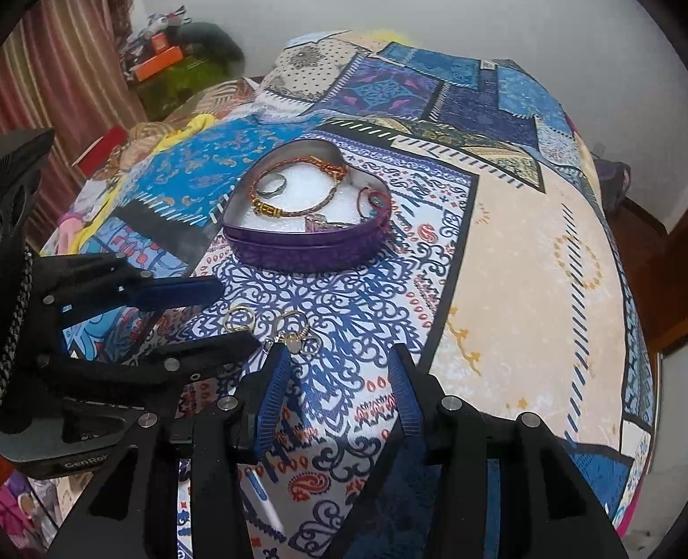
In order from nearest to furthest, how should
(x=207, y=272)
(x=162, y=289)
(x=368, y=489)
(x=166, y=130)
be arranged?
(x=368, y=489)
(x=162, y=289)
(x=207, y=272)
(x=166, y=130)

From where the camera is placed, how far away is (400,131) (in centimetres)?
24.9

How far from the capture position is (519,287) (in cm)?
15.5

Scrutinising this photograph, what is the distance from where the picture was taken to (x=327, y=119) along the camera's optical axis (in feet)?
0.880

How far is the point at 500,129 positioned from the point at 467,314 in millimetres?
443

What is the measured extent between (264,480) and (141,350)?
12.2 cm

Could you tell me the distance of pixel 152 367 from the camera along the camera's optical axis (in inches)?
3.34

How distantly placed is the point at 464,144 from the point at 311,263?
0.692ft

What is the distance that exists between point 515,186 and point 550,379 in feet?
0.588

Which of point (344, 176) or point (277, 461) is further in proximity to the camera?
point (344, 176)

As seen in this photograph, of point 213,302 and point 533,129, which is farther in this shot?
point 533,129

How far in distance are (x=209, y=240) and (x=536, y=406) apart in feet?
0.797

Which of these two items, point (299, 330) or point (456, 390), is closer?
point (456, 390)

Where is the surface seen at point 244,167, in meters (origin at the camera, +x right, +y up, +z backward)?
(-0.099, 0.112, -0.246)

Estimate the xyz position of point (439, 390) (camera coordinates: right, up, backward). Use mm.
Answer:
(33, -38, -85)

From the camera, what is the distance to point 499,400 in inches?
4.55

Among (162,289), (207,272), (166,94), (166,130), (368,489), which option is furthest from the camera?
(166,94)

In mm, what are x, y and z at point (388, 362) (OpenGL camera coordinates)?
(21, -38, -121)

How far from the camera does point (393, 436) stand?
105 millimetres

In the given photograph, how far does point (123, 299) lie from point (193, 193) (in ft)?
0.513

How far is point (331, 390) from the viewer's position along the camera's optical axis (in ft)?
0.395

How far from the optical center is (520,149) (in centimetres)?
30.0

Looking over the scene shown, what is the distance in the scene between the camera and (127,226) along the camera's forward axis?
0.191 metres
